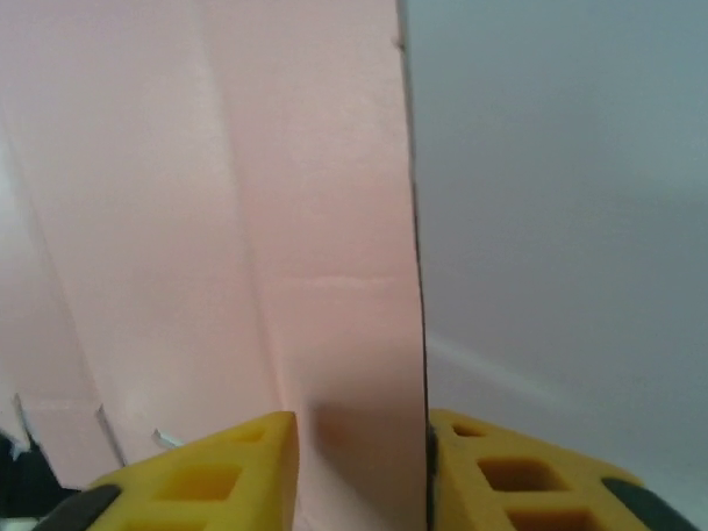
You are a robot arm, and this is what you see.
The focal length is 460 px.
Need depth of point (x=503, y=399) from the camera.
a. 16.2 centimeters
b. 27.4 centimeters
a. 16.2 centimeters
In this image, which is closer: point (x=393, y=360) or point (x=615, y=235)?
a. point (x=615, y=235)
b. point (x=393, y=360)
b. point (x=393, y=360)
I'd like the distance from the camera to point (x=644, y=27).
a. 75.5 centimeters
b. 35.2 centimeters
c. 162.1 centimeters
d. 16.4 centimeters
d. 16.4 centimeters
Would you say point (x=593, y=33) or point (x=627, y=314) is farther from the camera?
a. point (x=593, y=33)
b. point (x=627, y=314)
a. point (x=593, y=33)
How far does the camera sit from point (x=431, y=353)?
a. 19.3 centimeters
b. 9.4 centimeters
a. 19.3 centimeters
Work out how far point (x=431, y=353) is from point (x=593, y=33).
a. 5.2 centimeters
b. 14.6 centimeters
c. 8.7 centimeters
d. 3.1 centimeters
b. 14.6 centimeters
